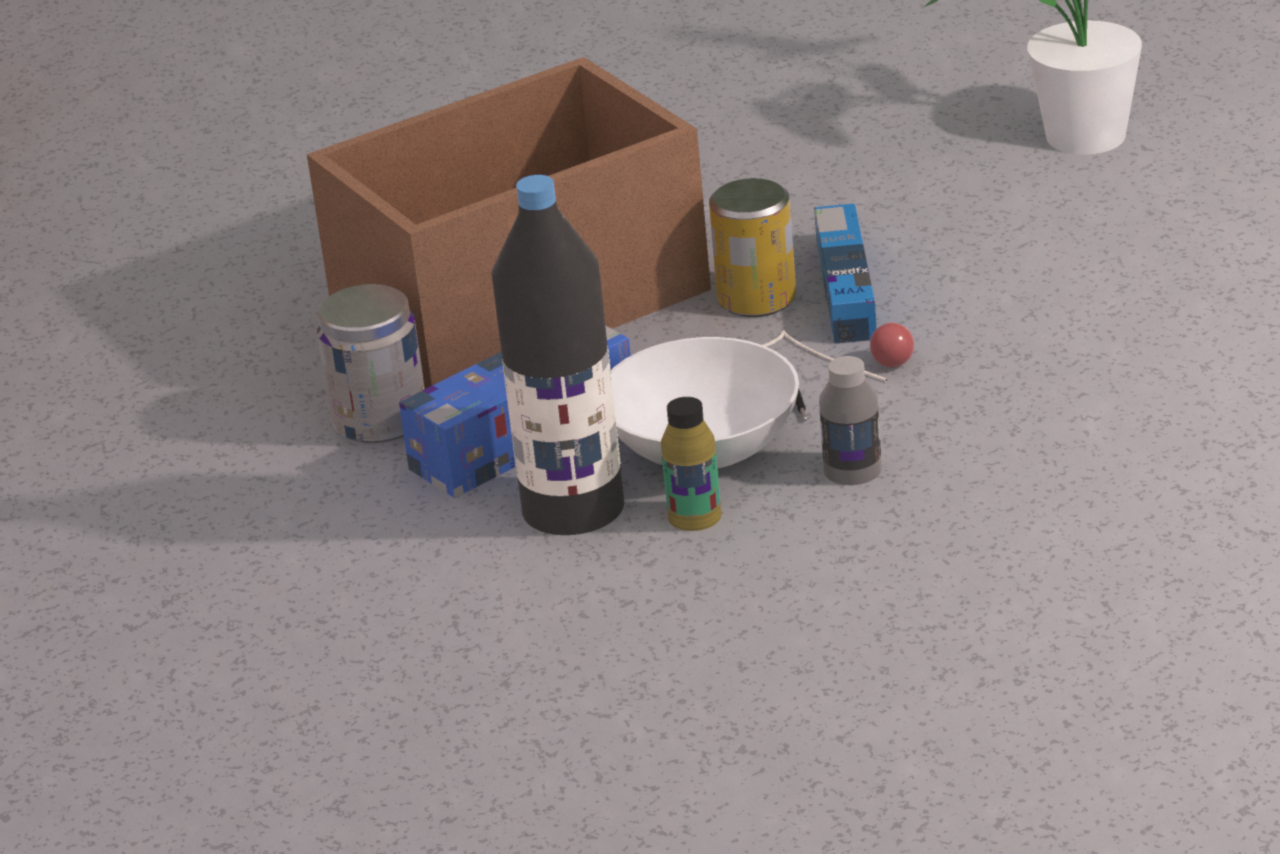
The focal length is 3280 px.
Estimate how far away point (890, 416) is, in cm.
287.0
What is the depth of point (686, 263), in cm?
305.5
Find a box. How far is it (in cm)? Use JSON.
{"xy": [845, 273], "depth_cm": 300.5}
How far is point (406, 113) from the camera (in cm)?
345.6
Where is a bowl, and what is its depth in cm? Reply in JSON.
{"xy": [711, 373], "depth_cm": 290.0}
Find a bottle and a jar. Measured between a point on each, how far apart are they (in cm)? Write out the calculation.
Bottle: pixel (849, 424), depth ≈ 275.1 cm
Jar: pixel (368, 360), depth ≈ 285.4 cm
Gap in the image plane ≈ 41.6 cm
Depth gap = 285.4 - 275.1 = 10.3 cm
Straight-line distance = √(gap in the image plane² + depth gap²) = √(41.6² + 10.3²) = 42.9 cm
